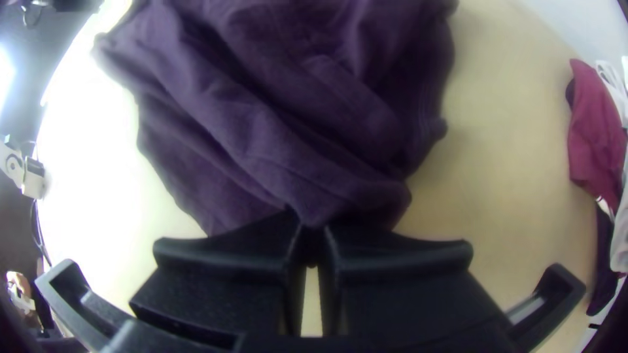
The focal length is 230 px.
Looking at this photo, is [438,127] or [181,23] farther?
[181,23]

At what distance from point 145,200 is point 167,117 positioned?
0.228 feet

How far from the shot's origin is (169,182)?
12.7 cm

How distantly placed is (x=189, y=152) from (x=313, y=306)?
120mm

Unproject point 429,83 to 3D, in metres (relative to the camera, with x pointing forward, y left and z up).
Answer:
(0.128, -0.075, 0.043)

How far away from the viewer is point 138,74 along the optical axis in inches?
6.48

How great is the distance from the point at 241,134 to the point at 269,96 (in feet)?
0.090

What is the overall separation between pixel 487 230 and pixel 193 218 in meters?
0.187

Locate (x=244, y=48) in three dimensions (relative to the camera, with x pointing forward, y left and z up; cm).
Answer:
(13.0, 4.5, 6.5)

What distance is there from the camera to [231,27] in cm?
13.7

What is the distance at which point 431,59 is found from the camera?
0.437ft

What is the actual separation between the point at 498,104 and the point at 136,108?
32.4 centimetres

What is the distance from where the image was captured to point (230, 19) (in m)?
0.138

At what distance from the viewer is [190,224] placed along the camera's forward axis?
0.412 ft

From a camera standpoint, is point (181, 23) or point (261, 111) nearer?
point (261, 111)

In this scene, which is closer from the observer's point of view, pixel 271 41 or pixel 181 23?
pixel 271 41

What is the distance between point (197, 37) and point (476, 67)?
0.755 feet

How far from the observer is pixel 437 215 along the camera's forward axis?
0.374ft

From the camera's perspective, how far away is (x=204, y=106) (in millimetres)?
118

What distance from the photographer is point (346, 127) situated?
0.344 ft

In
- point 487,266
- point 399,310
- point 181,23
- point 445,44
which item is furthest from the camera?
point 181,23

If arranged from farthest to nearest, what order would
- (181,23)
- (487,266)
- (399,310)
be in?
(181,23) → (487,266) → (399,310)

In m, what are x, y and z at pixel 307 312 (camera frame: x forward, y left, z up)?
(0.105, 0.004, -0.094)
